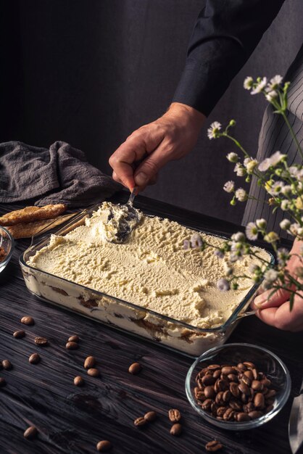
(1) What is the distance between the camera and the glass bowl of coffee beans at <238, 386>?
Solution: 85.2 centimeters
(2) What is the distance between the camera and the tiramisu in dish at <139, 278>?
Solution: 98.8 centimeters
(3) What is the distance between the camera and the glass baking dish at <122, 307>?
Solution: 93.9 centimeters
(4) What is the distance between the camera and the small glass bowl at <233, 360>?
Solution: 89.2 centimeters
(5) What is the distance between the camera and pixel <50, 314>?
Solution: 100.9 centimeters
(6) What is the distance between the camera and pixel <164, 380>?
Solution: 91.0 centimeters
(7) Between pixel <91, 360> and pixel <217, 42>, which is at greater depth?
Solution: pixel <217, 42>
